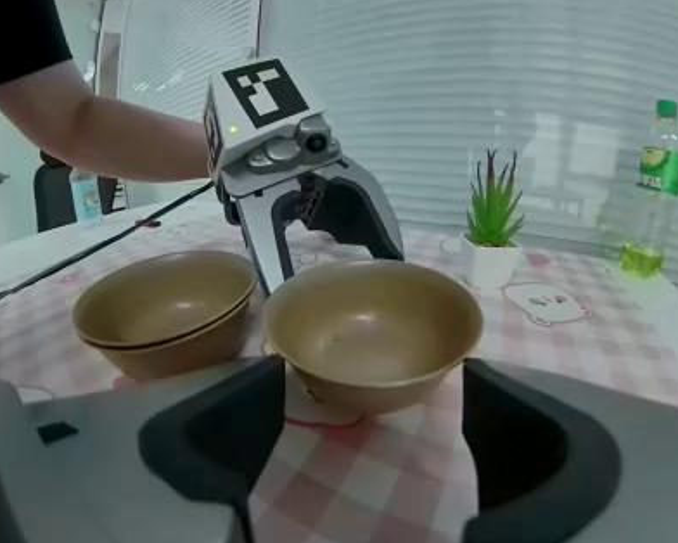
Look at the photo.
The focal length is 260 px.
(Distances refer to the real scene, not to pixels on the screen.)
How far off is point column 140, row 325 from point column 550, row 165?
Approx. 55 cm.

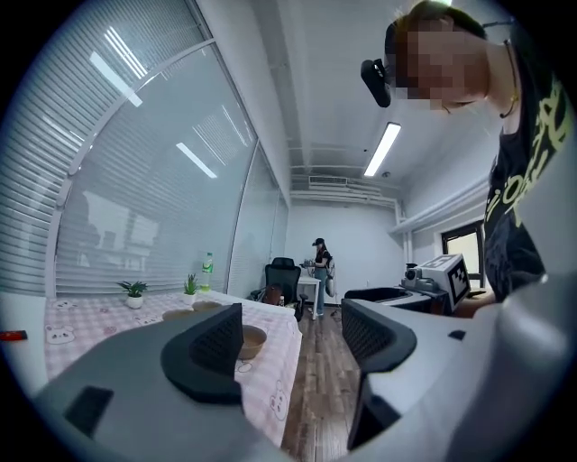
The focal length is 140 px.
How far off is point column 298, row 232 from point column 187, row 159?
Approx. 312 cm.

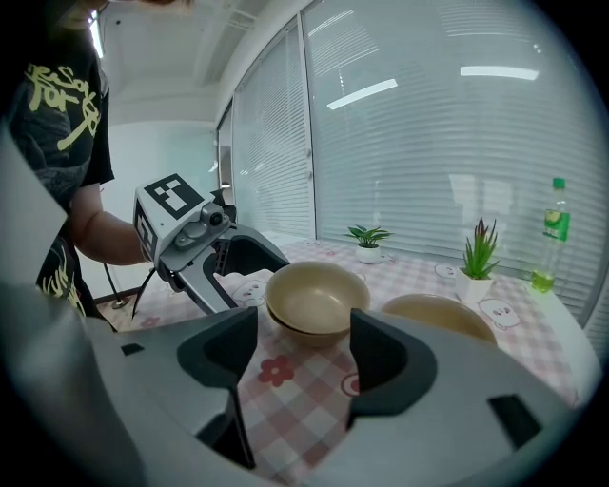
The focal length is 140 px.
How far off is point column 277, row 161 from point column 276, row 256?
Approx. 75 cm.

